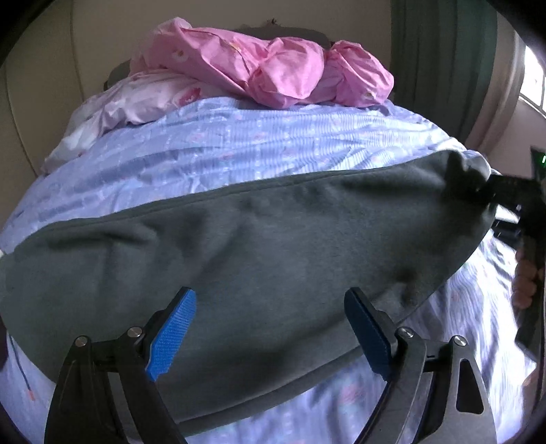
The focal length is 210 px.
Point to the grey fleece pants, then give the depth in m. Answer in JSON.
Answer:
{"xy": [245, 260], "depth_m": 0.192}

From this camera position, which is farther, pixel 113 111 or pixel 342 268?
pixel 113 111

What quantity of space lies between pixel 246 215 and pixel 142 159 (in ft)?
0.79

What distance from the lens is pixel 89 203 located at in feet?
0.97

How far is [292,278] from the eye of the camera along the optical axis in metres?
0.18

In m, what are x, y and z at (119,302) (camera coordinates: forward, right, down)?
(0.155, -0.149, 0.075)

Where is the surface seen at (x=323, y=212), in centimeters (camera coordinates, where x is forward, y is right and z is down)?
(23.2, 5.6, -1.0)

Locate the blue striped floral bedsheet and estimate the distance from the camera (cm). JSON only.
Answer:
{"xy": [218, 147], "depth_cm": 32.2}

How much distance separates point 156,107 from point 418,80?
5.988ft

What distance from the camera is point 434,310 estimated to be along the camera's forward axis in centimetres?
15.7

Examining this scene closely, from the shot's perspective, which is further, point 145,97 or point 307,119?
point 145,97

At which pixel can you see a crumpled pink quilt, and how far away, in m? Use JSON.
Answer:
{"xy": [273, 74], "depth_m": 0.419}

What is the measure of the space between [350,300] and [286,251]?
0.10 metres

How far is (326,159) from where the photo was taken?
329 mm

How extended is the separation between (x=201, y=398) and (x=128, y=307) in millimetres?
107

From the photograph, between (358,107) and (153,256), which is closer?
(153,256)

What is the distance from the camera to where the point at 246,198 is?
0.24 m

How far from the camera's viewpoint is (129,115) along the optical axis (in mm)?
443

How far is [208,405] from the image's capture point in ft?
0.34

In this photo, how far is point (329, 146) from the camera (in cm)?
35.0
